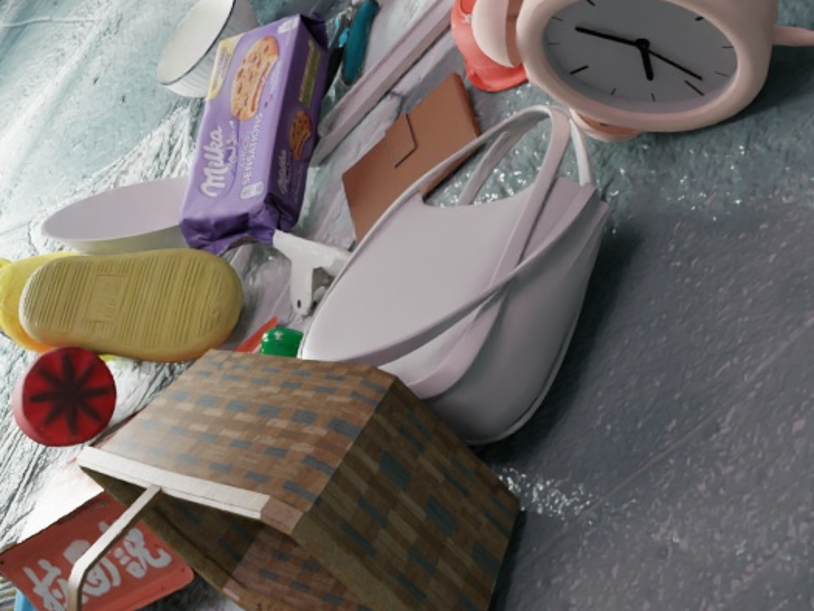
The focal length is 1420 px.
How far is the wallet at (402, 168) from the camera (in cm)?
100.9
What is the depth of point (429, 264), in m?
0.79
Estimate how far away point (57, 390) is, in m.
1.11
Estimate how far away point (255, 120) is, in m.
1.11
